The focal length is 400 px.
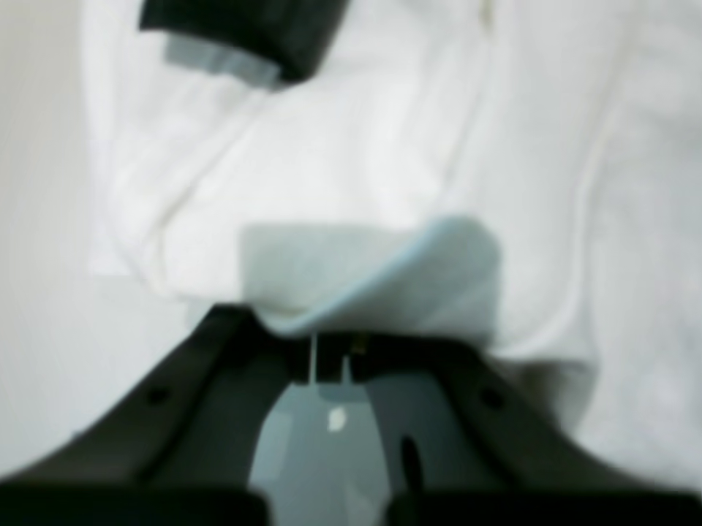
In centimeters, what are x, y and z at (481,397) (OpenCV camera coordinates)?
(2.1, 2.2, 6.6)

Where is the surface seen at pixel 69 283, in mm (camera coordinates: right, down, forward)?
(-82, 6, 111)

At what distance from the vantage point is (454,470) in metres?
0.063

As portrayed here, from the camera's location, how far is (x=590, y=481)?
0.050 m

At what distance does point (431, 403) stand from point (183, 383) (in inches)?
1.65

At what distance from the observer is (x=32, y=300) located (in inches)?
4.37

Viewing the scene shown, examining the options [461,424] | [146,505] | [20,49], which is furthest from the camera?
[20,49]

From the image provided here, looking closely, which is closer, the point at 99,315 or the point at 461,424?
the point at 461,424

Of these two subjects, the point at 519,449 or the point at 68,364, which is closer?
the point at 519,449

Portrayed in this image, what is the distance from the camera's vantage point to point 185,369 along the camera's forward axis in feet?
0.218

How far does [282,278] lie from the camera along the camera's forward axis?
0.294ft

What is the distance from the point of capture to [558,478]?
0.050 meters

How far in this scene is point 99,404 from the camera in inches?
4.69

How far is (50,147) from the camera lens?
0.346 feet

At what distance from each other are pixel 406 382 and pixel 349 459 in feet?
0.211

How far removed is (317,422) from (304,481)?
0.072ft

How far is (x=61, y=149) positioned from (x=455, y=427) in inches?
4.73

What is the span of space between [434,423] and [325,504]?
0.086 m

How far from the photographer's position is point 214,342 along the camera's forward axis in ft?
0.243

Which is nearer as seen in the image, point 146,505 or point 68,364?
point 146,505

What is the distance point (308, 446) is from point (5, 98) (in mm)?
133

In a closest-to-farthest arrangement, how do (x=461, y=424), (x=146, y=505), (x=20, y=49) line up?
(x=146, y=505) → (x=461, y=424) → (x=20, y=49)

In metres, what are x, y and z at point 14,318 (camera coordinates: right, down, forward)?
(-0.099, 0.016, 0.112)
